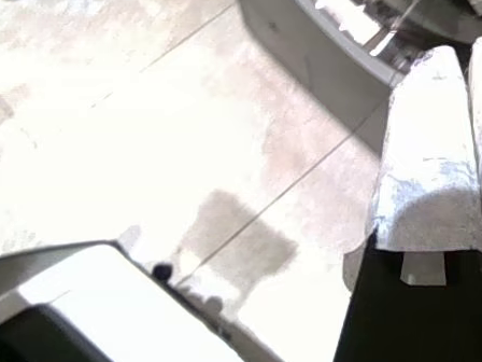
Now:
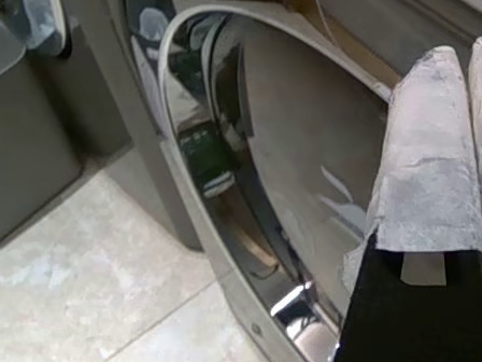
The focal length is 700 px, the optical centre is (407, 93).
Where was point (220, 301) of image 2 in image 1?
[236, 22]
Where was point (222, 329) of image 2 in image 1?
[238, 44]
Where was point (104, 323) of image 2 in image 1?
[140, 41]
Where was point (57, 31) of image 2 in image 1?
out of view
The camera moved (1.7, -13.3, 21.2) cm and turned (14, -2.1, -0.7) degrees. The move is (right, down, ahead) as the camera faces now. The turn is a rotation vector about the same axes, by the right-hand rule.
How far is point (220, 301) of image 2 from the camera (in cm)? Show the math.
Match in image 1: (236, 22)
Lens distortion: small
Without the rotation = (236, 22) rotated by (-14, 2.1, 0.7) degrees = (262, 192)
Disparity in y = 192 - 301 = -109 px
Pixels from centre = 192 - 93 = 99 px
Depth = (focal length · move down - pixels from centre · move ahead) / disparity = (700 · (-13.3) - 99 · 21.2) / (-109) = (-9310 - 2098.8) / (-109) = -11408.8 / (-109) = 104.7 cm
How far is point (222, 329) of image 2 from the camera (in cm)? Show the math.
Match in image 1: (238, 44)
Lens distortion: small
Without the rotation = (238, 44) rotated by (-14, 2.1, 0.7) degrees = (263, 214)
Disparity in y = 214 - 329 = -115 px
Pixels from centre = 214 - 93 = 121 px
Depth = (focal length · move down - pixels from centre · move ahead) / disparity = (700 · (-13.3) - 121 · 21.2) / (-115) = (-9310 - 2565.2) / (-115) = -11875.2 / (-115) = 103.3 cm
